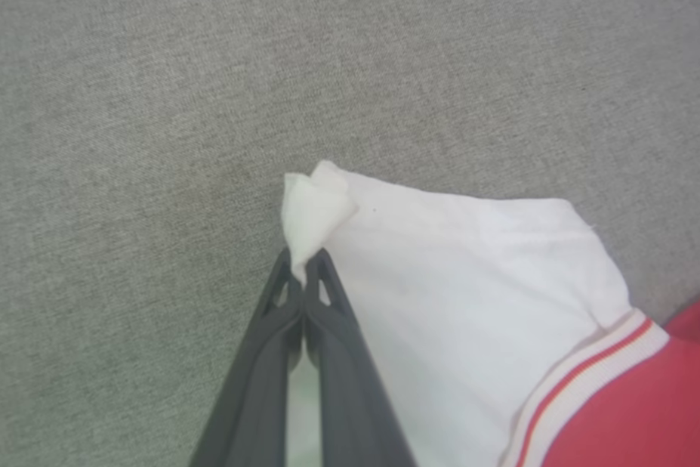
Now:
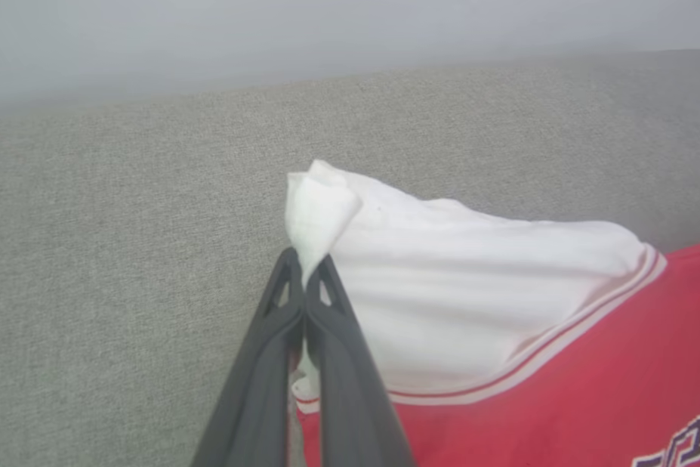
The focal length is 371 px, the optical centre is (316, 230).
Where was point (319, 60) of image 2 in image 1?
out of view
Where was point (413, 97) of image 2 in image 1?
out of view
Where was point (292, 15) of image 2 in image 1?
out of view
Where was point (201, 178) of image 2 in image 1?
[73, 138]
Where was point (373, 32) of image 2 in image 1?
out of view
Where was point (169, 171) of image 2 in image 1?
[14, 129]
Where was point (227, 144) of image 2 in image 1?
[115, 56]
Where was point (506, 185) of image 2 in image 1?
[609, 109]
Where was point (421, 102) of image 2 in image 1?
out of view
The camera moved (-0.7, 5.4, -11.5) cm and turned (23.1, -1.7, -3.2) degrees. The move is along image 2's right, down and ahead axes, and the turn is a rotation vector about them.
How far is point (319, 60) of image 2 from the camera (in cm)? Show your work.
Same point in image 1: out of view, so can't triangulate
Depth by eye ≈ 46.2 cm
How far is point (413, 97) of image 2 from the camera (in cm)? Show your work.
Same point in image 1: out of view, so can't triangulate
Depth by eye ≈ 33.0 cm
